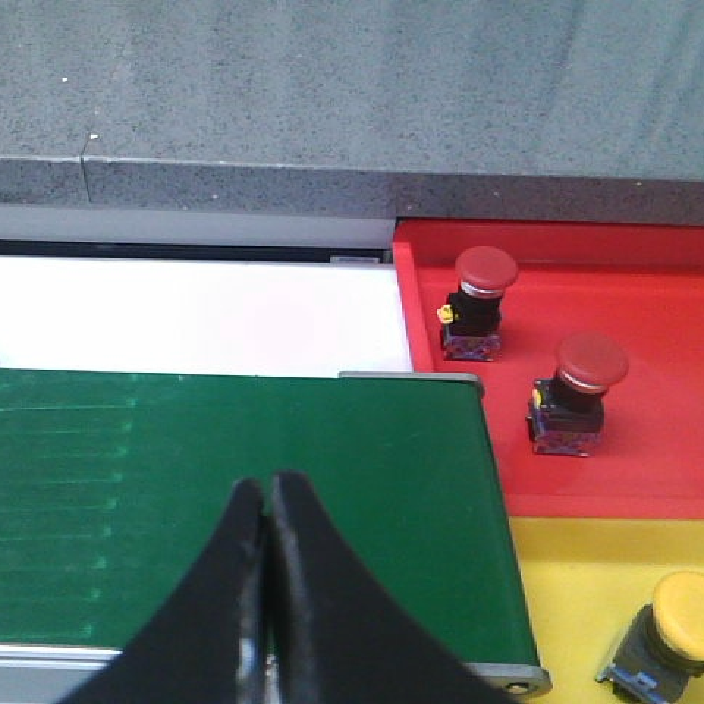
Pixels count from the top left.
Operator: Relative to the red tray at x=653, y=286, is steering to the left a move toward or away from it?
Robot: Away from
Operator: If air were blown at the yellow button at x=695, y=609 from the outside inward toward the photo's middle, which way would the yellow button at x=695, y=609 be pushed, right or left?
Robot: Left
